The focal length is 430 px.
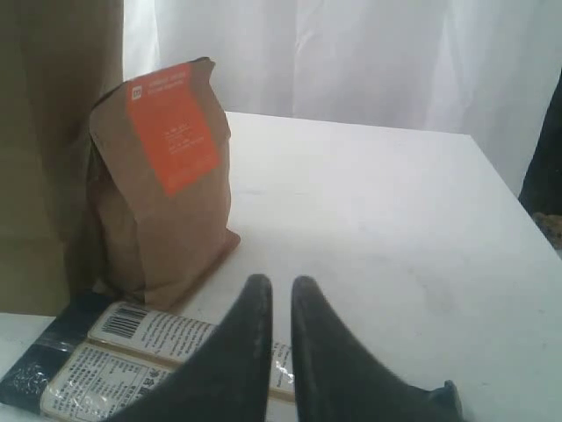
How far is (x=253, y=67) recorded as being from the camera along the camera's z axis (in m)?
0.78

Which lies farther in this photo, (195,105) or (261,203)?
(261,203)

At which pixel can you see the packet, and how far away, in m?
(124, 352), 0.292 m

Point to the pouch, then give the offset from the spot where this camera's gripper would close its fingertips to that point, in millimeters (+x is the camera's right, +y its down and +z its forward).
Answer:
(162, 176), offset (-86, -45, 193)

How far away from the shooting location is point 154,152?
1.009 feet

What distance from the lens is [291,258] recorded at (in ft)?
1.38

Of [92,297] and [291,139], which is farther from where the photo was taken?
[291,139]

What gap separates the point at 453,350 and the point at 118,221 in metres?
0.27

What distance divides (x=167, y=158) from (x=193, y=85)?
6.6 centimetres

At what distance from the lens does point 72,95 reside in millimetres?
284

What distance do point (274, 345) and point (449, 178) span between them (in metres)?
0.39

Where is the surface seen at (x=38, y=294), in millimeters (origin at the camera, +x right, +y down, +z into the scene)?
(-186, 79, 335)

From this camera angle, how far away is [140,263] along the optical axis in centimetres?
31.9

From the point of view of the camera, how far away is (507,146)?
32.32 inches

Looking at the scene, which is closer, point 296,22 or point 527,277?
point 527,277

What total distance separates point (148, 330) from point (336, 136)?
0.47m

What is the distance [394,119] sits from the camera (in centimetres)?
80.9

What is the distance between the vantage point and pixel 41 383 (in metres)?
0.28

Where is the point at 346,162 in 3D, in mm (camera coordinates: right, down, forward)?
(95, -43, 619)
